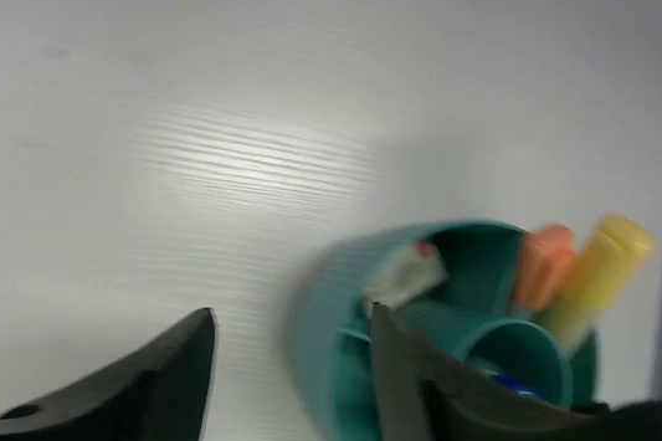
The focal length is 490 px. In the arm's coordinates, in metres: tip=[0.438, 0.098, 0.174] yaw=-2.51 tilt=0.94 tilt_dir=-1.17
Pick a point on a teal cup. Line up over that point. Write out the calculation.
Teal cup: pixel (338, 324)
Going straight down, the gripper lands at: (228, 294)
Gap right in the image ≈ 0.035 m
Gap up in the image ≈ -0.010 m
Image right, in the arm's axes = (cos(yaw), sin(yaw)) = (cos(-2.51), sin(-2.51)) = (-0.807, -0.590)
Image up, in the arm's axes = (-sin(yaw), cos(yaw)) = (0.590, -0.807)
Move = gap right × image right + gap up × image up = 0.035 × (-0.807, -0.590) + (-0.010) × (0.590, -0.807) = (-0.034, -0.013) m
Goal = tip + move = (0.438, 0.098) + (-0.034, -0.013) = (0.404, 0.085) m
Length of the move = √((-0.034)² + (-0.013)²) = 0.036 m
Lined up already (within 0.02 m)? 0.036 ≥ 0.02, so no
